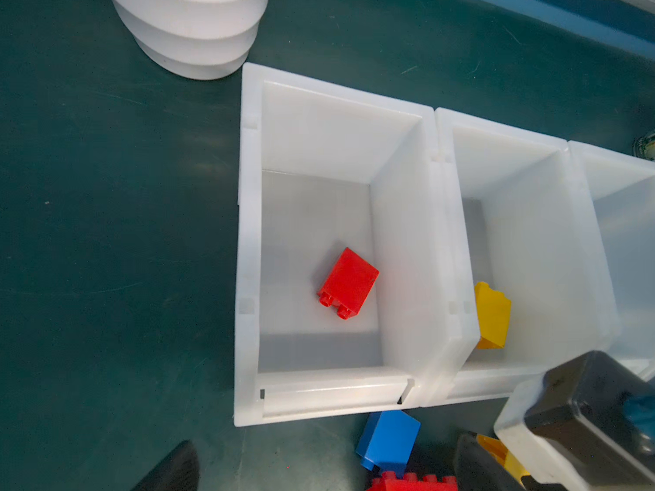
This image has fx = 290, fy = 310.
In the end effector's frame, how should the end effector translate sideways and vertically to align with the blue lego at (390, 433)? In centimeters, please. right by 4.7 cm, down by 9.2 cm
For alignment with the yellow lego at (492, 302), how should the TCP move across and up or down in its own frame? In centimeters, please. right by 13.3 cm, down by 2.9 cm
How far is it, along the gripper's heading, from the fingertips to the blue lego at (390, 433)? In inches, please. approximately 3.0 in
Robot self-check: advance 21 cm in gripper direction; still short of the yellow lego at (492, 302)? no
